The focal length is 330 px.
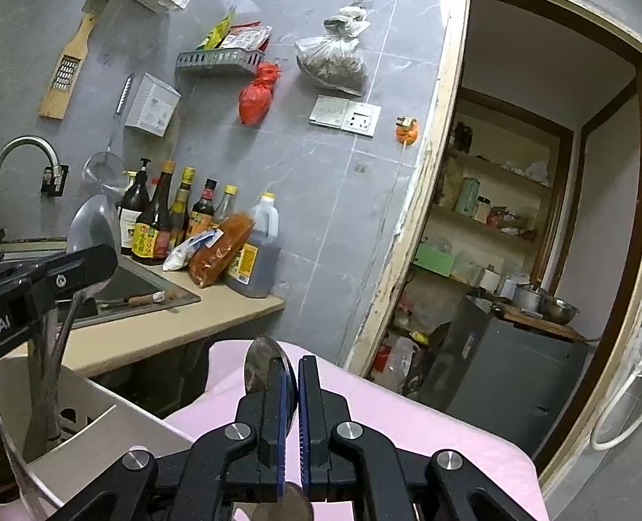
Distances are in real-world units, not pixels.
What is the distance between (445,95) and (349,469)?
2.846 feet

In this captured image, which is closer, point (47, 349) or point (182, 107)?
point (47, 349)

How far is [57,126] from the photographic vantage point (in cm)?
55.9

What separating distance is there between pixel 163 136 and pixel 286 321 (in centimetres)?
68.3

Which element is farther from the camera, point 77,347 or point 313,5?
point 313,5

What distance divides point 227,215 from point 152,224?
0.21 metres

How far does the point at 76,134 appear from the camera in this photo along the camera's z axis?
2.041 feet

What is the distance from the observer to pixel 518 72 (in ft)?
5.34

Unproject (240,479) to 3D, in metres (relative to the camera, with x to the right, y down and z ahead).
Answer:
(-0.017, 0.049, 0.060)

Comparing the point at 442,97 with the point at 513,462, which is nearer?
the point at 513,462

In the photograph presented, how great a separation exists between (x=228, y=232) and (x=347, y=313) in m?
0.35

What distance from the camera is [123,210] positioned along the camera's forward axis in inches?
29.12

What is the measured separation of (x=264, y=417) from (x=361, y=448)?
2.8 cm

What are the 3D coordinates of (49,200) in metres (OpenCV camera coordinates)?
(-0.683, -0.171, 0.612)

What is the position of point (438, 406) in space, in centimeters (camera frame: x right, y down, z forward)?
(50.2, 59.3, 119.9)

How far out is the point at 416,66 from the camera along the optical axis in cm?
72.7

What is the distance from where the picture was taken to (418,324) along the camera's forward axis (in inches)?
78.41

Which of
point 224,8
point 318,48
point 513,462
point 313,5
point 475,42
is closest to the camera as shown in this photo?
point 513,462

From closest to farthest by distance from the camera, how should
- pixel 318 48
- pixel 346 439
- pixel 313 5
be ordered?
pixel 346 439 < pixel 318 48 < pixel 313 5

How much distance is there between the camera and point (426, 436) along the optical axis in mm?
410

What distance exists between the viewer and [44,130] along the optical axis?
1.731 ft

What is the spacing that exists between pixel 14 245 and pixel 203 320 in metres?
0.52

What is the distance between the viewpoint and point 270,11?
2.779 feet
